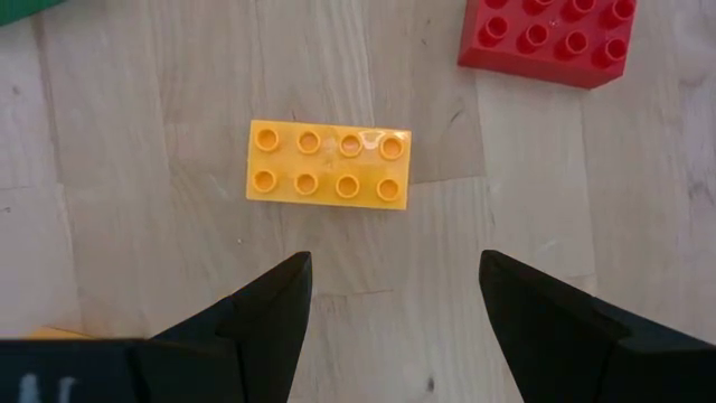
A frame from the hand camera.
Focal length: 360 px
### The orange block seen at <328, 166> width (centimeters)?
3.0cm

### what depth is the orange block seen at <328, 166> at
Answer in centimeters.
13.9cm

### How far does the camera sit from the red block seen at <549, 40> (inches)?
5.6in

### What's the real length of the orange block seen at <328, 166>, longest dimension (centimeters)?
6.2cm

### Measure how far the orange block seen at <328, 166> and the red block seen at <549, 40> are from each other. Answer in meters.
0.102m

